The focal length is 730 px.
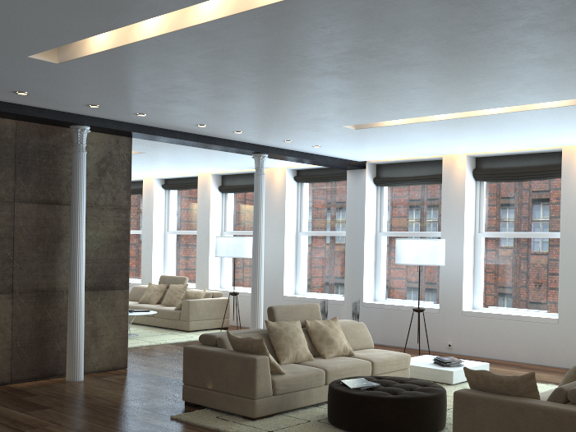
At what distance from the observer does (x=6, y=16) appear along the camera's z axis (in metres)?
4.67

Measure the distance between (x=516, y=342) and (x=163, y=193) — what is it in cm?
871

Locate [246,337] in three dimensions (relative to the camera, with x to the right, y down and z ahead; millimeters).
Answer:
(-411, 1214, 7251)

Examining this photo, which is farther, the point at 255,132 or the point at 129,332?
the point at 129,332

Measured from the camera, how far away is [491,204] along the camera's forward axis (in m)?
11.0

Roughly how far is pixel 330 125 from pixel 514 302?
14.0ft

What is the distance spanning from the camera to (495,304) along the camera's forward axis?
10844 mm

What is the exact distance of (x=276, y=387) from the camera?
6.61 metres

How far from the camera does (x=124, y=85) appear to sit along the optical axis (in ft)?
21.7

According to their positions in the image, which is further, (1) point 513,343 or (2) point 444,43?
(1) point 513,343

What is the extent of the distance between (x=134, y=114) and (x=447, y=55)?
13.0ft

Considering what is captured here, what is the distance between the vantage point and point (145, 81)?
643 centimetres

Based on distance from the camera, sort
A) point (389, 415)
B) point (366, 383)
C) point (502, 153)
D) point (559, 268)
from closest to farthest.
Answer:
point (389, 415) < point (366, 383) < point (559, 268) < point (502, 153)

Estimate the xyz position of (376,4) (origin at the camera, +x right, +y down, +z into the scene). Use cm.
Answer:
(51, -122, 427)

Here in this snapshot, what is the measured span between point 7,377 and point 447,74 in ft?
18.4

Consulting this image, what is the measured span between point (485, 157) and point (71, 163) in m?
6.04

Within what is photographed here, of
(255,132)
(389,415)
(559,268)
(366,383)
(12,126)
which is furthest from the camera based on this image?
(559,268)

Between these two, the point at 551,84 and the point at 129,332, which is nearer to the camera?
the point at 551,84

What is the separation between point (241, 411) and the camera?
21.3 ft

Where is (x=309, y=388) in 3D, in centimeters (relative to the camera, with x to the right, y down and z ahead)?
(21, 166, 696)

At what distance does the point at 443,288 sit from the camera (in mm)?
11077

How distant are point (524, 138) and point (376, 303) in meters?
3.93

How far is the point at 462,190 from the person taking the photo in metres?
11.0
